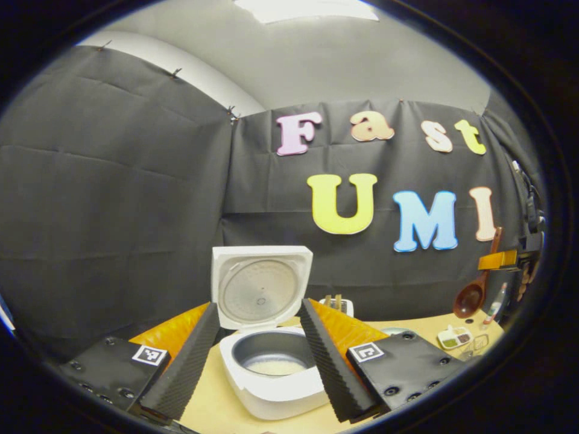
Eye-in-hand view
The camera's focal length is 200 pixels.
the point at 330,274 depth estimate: 918 mm
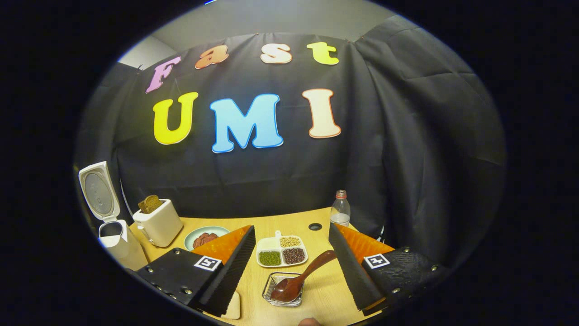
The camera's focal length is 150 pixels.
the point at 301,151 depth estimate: 702 mm
